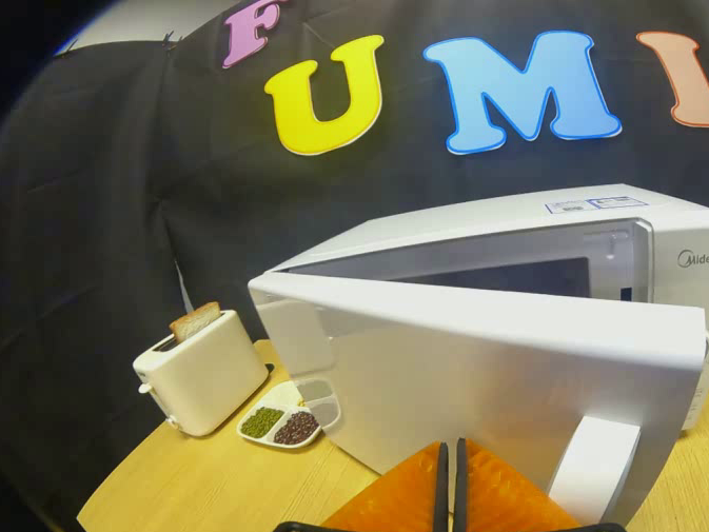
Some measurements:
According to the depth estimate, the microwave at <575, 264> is 19.2 cm from the camera.
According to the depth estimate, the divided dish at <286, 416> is 46.3 cm from the camera.
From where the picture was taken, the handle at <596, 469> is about 6.8 cm away.
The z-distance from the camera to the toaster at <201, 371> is 50.1 cm.
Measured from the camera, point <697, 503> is 9.3 cm away.
